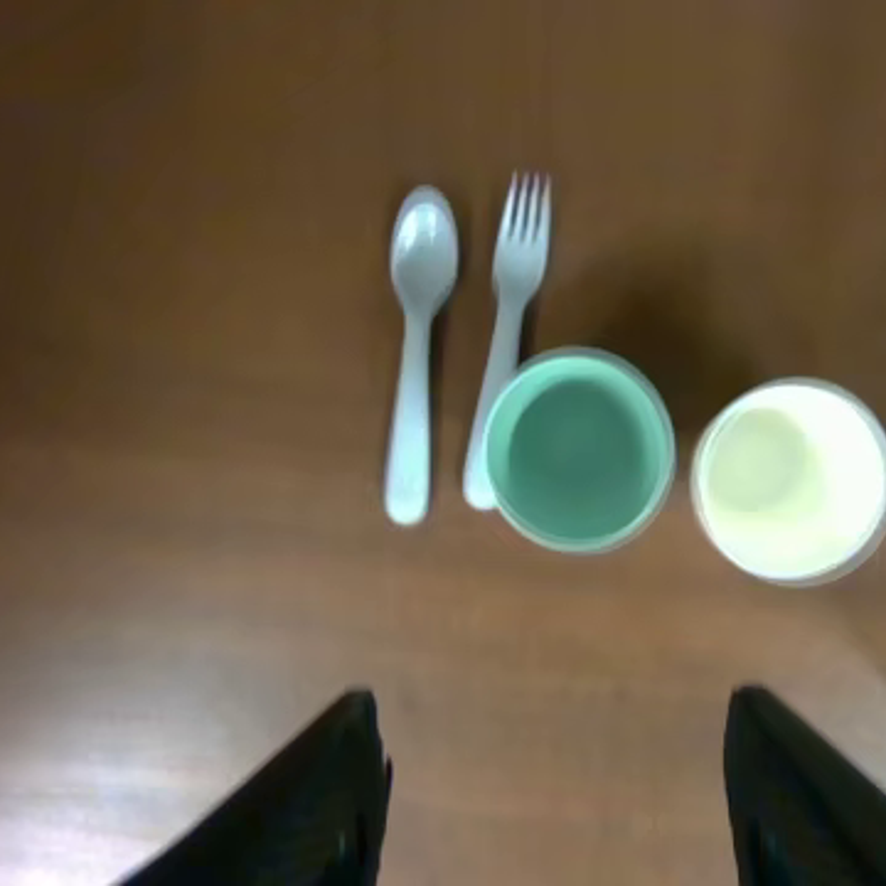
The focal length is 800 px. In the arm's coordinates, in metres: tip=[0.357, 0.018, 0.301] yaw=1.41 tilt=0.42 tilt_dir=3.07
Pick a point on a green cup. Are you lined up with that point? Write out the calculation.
Green cup: pixel (579, 439)
Where the gripper would land: (582, 505)
Offset right in the image: about -0.002 m
Offset up in the image: about 0.027 m
Image right, in the arm's axes = (cos(yaw), sin(yaw)) = (cos(1.41), sin(1.41)) = (0.160, 0.987)
Image up, in the arm's axes = (-sin(yaw), cos(yaw)) = (-0.987, 0.160)
Move = offset right * image right + offset up * image up = -0.002 * (0.160, 0.987) + 0.027 * (-0.987, 0.160) = (-0.027, 0.002) m
New position = tip + move = (0.357, 0.018) + (-0.027, 0.002) = (0.330, 0.020) m
Distance to move = sqrt((-0.027)^2 + 0.002^2) = 0.027 m
Lined up (within 0.02 m)? 0.027 >= 0.02, so no
